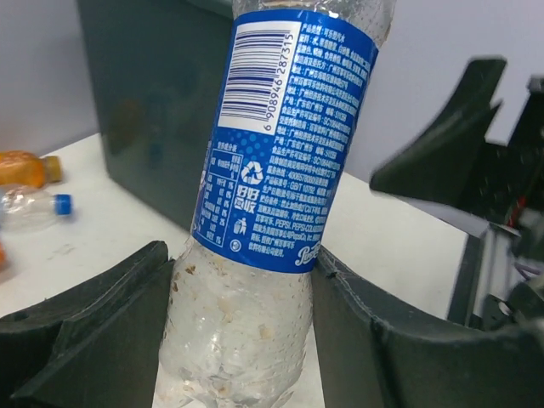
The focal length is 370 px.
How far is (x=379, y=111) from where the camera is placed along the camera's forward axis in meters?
0.77

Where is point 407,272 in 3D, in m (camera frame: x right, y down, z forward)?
(0.221, 0.112, 0.614)

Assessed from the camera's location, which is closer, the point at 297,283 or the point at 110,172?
the point at 297,283

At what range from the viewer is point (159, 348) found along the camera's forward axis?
0.12 metres

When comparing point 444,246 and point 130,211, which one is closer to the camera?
point 130,211

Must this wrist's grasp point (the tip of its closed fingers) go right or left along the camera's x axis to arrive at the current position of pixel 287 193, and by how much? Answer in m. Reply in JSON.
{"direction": "right", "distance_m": 0.019}

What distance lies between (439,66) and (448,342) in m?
0.74

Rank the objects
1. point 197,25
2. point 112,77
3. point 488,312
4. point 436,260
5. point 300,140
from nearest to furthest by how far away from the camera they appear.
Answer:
point 300,140 < point 197,25 < point 112,77 < point 488,312 < point 436,260

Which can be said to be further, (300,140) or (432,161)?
(432,161)

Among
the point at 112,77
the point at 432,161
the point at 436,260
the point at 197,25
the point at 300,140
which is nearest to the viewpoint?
the point at 300,140

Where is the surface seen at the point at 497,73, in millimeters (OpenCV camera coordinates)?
(141, -81, 237)

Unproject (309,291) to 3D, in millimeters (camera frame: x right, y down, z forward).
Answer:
(13, 30, 127)

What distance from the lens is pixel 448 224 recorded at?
29.22 inches

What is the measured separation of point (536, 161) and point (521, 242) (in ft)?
0.33

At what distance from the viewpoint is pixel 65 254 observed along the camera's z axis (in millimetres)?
487

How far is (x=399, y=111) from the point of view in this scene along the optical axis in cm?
74.6

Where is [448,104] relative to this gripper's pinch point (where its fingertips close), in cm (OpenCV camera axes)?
(13.0, -8.4, 10.0)

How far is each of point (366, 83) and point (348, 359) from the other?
0.08 m

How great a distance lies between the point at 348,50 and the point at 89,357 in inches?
4.05

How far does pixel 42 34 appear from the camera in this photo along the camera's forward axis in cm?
52.8

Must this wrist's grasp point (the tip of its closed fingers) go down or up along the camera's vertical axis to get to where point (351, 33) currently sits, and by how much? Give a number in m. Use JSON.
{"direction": "up", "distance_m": 0.068}

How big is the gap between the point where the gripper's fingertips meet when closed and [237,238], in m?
0.04

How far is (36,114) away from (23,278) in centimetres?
28.5

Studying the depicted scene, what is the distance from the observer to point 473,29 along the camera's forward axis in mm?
623

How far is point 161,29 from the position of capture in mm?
381

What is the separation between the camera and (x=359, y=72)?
0.11 meters

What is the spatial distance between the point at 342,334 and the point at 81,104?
70.2cm
